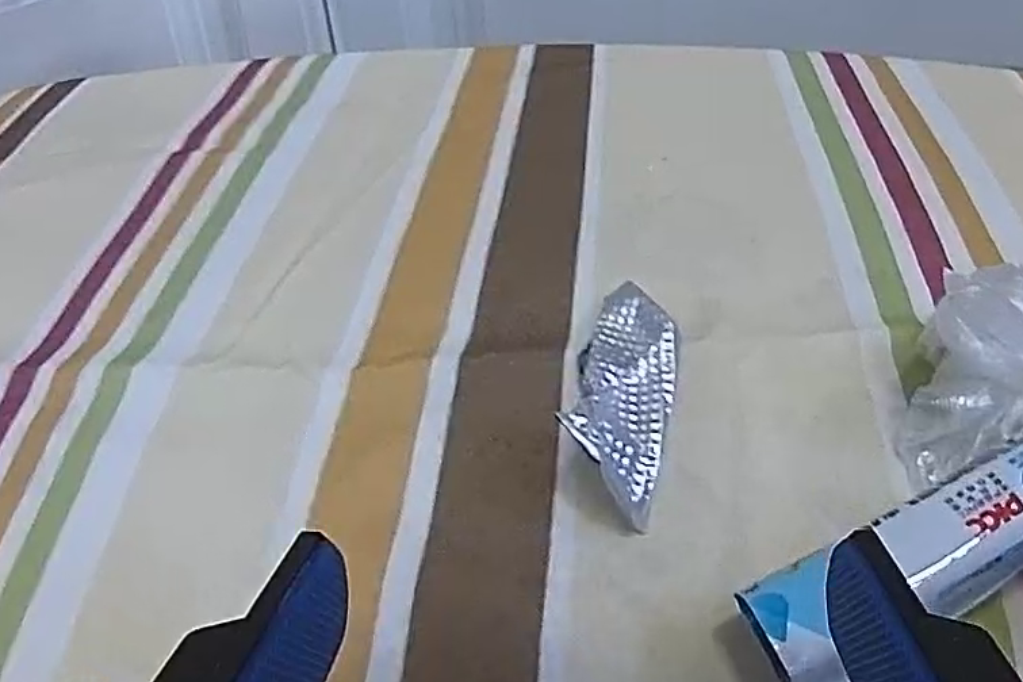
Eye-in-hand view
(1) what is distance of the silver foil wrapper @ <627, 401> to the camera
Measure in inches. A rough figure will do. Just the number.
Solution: 8
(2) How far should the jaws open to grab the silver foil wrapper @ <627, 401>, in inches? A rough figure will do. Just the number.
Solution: 1
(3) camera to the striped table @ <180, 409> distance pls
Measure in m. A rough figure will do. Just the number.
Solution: 0.23
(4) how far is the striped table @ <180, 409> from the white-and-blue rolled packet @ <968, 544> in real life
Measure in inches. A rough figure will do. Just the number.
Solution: 8
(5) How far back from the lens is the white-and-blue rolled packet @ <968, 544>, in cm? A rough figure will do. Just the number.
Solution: 15
